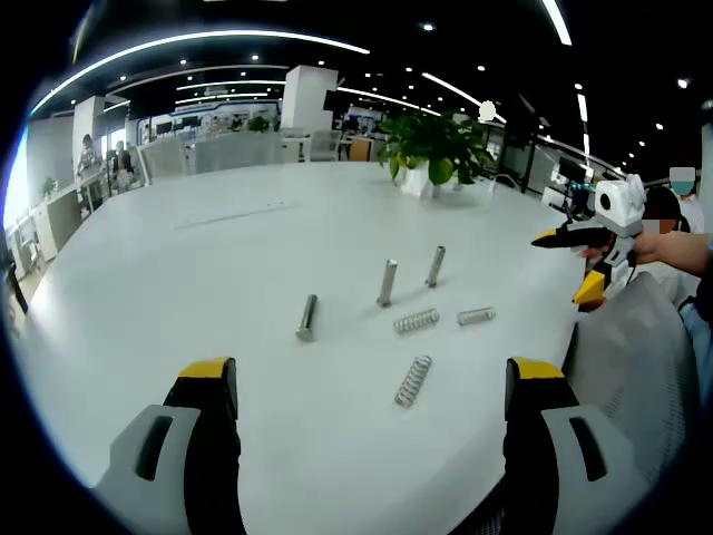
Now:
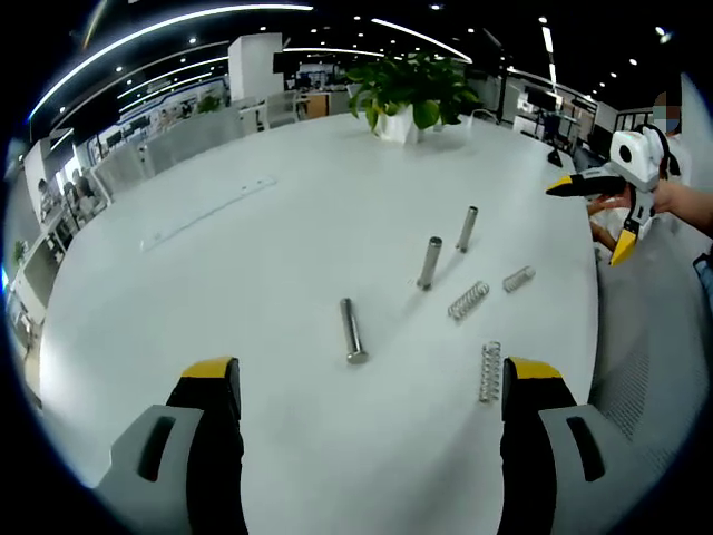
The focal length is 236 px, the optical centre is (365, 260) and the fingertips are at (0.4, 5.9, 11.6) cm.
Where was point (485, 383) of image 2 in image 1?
[404, 387]
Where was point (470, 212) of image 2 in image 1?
[438, 250]
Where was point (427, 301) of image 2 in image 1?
[381, 315]
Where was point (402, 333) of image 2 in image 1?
[349, 331]
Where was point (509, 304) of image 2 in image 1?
[459, 335]
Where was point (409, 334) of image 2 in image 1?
[354, 333]
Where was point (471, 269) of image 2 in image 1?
[433, 300]
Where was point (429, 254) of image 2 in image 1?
[386, 274]
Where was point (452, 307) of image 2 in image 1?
[399, 321]
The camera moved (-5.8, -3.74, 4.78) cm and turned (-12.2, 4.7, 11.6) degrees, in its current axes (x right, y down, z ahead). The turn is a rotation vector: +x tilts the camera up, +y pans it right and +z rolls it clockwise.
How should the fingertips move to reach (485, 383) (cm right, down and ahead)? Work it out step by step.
Match in image 1: (404, 387)
Lens distortion: too large to triangulate
Depth ≈ 15.5 cm
Right of the camera ≈ 9.8 cm
Down from the camera ≈ 10.0 cm
From the fingertips = (right, down, depth) − fingertips = (9.8, 10.0, 15.5) − (0.4, 5.9, 11.6) = (9.4, 4.1, 3.9) cm
Between the fingers? no
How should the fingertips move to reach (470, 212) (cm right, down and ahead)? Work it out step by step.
Match in image 1: (438, 250)
Lens distortion: too large to triangulate
Depth ≈ 23.8 cm
Right of the camera ≈ 11.6 cm
Down from the camera ≈ -5.3 cm
From the fingertips = (right, down, depth) − fingertips = (11.6, -5.3, 23.8) − (0.4, 5.9, 11.6) = (11.2, -11.2, 12.2) cm
Between the fingers? no
